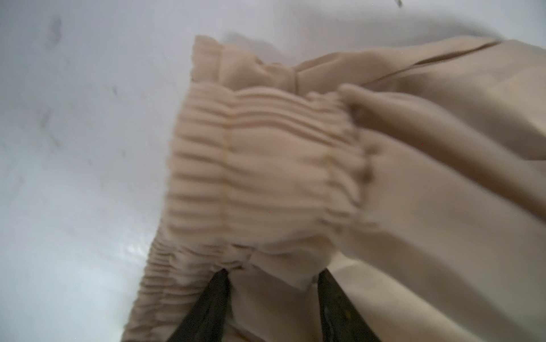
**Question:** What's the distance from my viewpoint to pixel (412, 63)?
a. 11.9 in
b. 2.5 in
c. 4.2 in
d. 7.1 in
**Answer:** c. 4.2 in

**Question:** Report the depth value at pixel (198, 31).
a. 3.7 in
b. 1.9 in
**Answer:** a. 3.7 in

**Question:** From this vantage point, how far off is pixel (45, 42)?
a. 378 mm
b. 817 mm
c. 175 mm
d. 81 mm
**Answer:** d. 81 mm

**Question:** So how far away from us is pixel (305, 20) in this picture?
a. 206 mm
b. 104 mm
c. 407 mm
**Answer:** b. 104 mm

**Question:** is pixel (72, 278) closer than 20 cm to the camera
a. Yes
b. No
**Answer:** a. Yes

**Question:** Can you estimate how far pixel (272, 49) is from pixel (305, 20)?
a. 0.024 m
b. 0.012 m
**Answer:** a. 0.024 m

